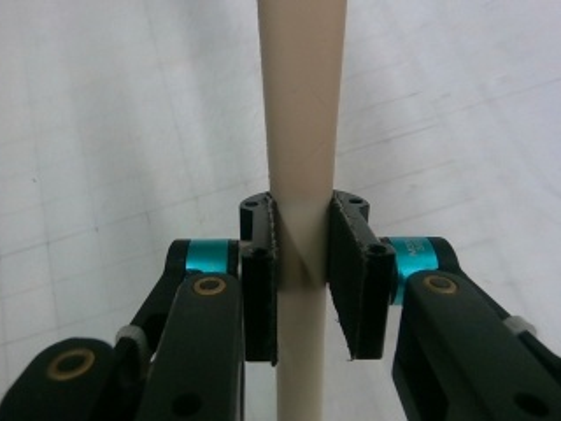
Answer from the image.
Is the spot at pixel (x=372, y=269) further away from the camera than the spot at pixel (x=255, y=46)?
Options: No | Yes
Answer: No
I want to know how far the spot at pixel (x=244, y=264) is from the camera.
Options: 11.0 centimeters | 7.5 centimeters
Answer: 7.5 centimeters
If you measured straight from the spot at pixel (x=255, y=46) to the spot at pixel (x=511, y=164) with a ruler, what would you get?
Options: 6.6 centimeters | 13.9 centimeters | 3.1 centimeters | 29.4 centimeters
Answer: 13.9 centimeters
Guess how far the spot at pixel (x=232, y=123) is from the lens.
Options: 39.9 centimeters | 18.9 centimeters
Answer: 18.9 centimeters
